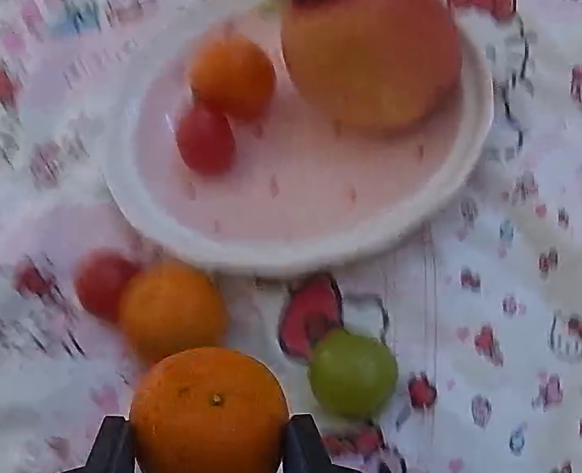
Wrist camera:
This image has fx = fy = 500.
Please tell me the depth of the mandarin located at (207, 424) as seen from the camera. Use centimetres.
10.3 cm
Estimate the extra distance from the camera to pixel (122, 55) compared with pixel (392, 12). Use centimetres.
11.7 cm
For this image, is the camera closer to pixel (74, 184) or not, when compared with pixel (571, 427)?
no
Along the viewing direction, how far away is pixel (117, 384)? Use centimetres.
20.6 cm
